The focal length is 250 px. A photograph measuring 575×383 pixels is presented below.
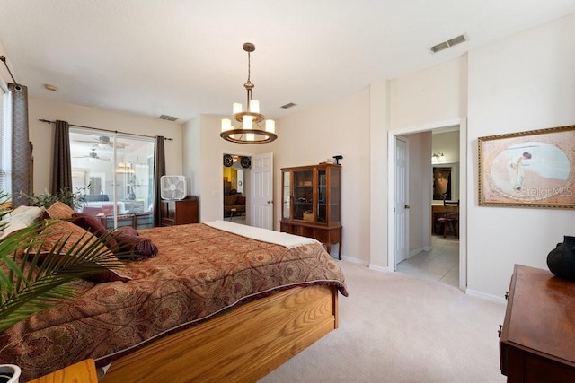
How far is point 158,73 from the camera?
330 centimetres

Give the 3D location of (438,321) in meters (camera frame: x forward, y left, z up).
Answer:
(2.28, -1.38, -1.19)

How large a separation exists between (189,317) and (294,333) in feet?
2.89

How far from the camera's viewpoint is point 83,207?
474cm

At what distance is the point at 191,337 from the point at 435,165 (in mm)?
7433

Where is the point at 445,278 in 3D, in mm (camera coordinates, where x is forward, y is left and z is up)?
(3332, -2096, -1158)

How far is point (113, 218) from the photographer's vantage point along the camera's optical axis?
16.5ft

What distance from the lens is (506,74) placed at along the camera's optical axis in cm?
260

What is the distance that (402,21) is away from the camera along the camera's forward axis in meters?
2.33

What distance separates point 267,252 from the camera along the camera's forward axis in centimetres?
183

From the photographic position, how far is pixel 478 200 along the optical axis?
9.11ft

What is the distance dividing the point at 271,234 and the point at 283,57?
6.76ft

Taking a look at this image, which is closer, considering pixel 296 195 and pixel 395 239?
pixel 395 239

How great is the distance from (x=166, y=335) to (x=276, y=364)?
0.86 m

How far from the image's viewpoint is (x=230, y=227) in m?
2.85

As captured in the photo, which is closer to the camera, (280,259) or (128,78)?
(280,259)

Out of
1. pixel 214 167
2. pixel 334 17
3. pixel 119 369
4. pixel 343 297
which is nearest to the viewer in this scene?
pixel 119 369

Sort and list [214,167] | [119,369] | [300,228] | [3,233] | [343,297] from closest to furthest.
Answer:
[119,369] → [3,233] → [343,297] → [300,228] → [214,167]

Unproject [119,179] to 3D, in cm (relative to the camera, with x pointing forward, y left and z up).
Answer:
(511, 342, 24)

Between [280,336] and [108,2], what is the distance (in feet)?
9.76

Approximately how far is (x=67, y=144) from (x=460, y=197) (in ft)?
19.9

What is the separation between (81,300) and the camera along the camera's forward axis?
107cm

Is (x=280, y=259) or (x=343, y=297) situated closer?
(x=280, y=259)
